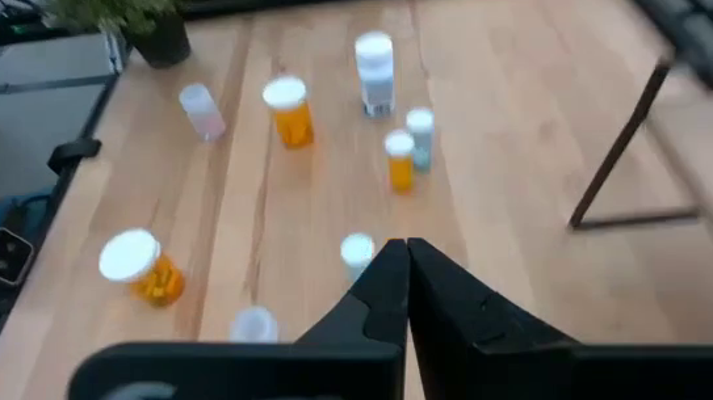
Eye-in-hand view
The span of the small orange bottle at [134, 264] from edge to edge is 4 cm.
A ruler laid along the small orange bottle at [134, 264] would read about 8 cm.
